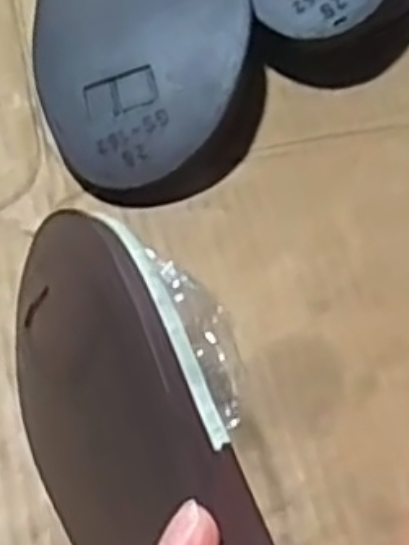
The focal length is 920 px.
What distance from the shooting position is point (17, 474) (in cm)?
29.5

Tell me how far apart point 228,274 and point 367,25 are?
0.111 metres

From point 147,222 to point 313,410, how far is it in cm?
8.8

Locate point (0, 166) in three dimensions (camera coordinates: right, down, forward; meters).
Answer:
(-0.078, -0.040, 0.346)

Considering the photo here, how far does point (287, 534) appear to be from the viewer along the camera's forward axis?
0.298 m

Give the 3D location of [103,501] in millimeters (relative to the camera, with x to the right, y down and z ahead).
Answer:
(-30, 67, 280)

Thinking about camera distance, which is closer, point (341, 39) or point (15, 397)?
point (15, 397)

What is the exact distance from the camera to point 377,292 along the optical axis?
337 mm

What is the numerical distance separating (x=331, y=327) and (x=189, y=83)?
10.0 centimetres

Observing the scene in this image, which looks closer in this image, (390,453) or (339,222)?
(390,453)

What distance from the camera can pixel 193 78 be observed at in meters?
0.331

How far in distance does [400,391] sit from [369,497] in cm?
3.7

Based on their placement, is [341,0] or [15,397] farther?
[341,0]

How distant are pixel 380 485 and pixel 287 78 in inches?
6.33

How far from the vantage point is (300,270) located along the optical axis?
33.8 centimetres

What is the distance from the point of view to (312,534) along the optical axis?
300 mm

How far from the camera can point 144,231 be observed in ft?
1.106

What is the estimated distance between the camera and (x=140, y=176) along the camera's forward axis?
33.1cm

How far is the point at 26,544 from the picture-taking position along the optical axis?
11.30 inches

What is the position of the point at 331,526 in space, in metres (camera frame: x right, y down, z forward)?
(0.039, 0.078, 0.301)

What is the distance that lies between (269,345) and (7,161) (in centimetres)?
12.1
